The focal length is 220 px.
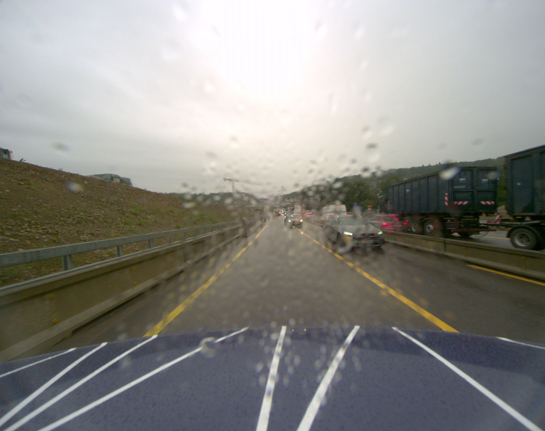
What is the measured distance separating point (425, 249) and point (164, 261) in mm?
8688

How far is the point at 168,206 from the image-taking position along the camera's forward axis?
24.5 meters

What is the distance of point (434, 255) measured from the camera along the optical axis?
7106mm

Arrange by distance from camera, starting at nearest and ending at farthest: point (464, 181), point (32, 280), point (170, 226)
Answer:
point (32, 280)
point (464, 181)
point (170, 226)

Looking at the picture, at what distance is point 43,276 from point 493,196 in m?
17.5

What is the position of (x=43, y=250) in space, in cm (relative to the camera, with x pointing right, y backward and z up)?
(-733, -739, -114)

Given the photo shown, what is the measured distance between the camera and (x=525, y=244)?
30.1 ft

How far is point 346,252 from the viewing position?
889cm

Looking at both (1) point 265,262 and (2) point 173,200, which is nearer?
(1) point 265,262

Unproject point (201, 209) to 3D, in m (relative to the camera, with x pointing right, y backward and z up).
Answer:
(-10.69, -33.71, 0.81)

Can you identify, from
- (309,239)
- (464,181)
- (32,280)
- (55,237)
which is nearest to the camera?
(32,280)

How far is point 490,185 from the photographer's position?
31.7 feet

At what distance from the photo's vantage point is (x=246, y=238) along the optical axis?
51.8 ft

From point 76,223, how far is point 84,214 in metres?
1.53

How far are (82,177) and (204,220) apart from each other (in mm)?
11449

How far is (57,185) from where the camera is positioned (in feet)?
43.9

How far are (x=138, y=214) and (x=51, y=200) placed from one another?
493 cm

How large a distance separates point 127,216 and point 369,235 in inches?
596

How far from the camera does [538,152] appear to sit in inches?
267

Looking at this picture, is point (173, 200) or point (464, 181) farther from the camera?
point (173, 200)

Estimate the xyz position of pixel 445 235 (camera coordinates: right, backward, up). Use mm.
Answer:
(9414, -11110, -1091)

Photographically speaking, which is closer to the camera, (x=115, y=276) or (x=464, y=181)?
(x=115, y=276)

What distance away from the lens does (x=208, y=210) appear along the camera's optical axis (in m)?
37.1
